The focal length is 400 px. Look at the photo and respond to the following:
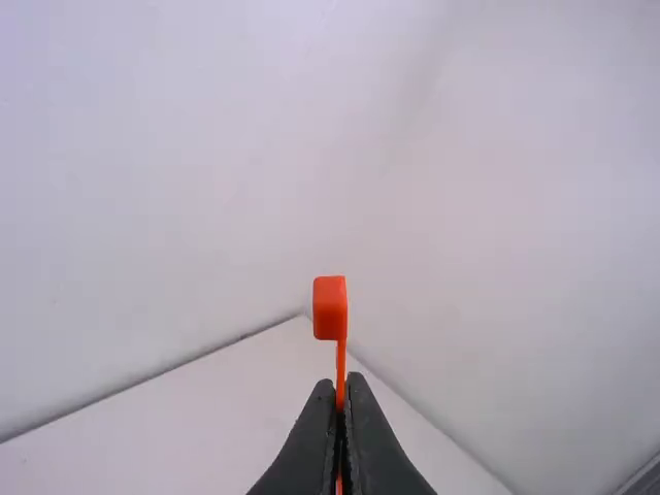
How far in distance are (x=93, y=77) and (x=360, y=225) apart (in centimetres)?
72.8

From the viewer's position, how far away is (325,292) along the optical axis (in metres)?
0.086

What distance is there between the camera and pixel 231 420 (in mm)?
664

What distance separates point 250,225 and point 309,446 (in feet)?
2.001

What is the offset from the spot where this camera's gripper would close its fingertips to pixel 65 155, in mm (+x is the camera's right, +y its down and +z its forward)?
(-242, -119, 257)

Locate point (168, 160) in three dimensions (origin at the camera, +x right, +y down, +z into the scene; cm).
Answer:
(-19.0, -10.2, 44.8)

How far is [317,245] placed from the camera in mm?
913

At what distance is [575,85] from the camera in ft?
2.571

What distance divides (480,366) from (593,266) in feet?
1.043

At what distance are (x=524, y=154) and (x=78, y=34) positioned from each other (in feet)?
2.589

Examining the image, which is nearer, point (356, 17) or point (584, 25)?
point (356, 17)

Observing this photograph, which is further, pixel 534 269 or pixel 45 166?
pixel 534 269

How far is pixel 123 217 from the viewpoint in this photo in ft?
1.448

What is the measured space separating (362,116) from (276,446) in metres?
0.597

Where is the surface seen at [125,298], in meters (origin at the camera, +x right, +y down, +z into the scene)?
(-0.275, 0.061, 0.514)

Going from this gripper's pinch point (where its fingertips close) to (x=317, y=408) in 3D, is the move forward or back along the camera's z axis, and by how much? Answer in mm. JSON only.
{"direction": "back", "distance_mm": 20}

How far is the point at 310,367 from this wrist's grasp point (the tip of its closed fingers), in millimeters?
845

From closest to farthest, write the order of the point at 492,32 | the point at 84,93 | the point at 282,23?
1. the point at 84,93
2. the point at 282,23
3. the point at 492,32

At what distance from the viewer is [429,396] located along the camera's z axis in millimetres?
965

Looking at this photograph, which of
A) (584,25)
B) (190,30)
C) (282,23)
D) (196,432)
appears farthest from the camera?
(584,25)

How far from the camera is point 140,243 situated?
19.05 inches

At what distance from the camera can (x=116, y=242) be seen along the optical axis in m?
0.453

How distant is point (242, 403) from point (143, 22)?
23.31 inches

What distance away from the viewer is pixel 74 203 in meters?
0.385

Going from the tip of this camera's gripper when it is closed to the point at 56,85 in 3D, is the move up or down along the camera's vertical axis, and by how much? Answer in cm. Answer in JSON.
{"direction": "up", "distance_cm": 16.6}

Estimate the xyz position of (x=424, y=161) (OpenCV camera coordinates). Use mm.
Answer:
(197, -207, 928)

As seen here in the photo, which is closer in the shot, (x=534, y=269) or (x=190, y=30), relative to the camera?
(x=190, y=30)
